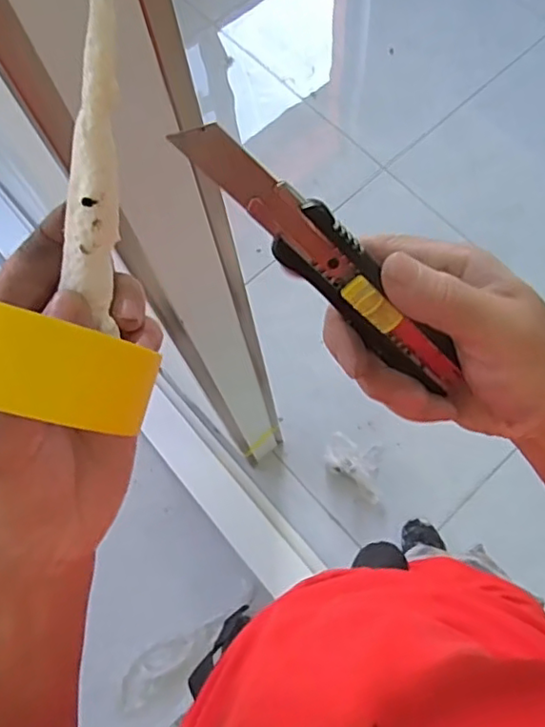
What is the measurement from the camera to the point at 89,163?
224 millimetres

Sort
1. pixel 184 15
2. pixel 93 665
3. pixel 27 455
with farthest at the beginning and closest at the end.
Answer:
1. pixel 184 15
2. pixel 93 665
3. pixel 27 455

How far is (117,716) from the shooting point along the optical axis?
1.372 m

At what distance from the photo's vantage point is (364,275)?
270 mm

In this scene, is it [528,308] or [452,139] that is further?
[452,139]

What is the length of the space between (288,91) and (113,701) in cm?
171.2

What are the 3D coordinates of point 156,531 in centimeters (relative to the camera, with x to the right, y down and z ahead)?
(-26.6, 38.6, 146.4)

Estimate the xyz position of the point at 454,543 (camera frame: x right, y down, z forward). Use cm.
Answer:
(41.7, 40.9, 141.4)

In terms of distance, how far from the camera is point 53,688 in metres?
0.311

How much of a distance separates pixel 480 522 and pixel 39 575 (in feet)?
4.212

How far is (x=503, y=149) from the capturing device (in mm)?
1748

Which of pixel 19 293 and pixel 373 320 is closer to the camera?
pixel 19 293

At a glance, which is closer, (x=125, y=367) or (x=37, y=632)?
(x=125, y=367)

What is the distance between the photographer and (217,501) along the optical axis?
4.777 feet

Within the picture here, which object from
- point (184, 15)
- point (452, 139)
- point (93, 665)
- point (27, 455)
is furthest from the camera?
point (184, 15)

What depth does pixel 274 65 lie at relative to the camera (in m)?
1.948

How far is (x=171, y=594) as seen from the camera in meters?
1.431

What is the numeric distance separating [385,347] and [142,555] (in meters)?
1.291

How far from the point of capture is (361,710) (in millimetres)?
305

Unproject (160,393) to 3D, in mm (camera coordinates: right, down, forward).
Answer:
(-267, 71, 1497)

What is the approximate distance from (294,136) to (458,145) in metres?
0.487

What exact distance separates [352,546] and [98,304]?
4.173 ft
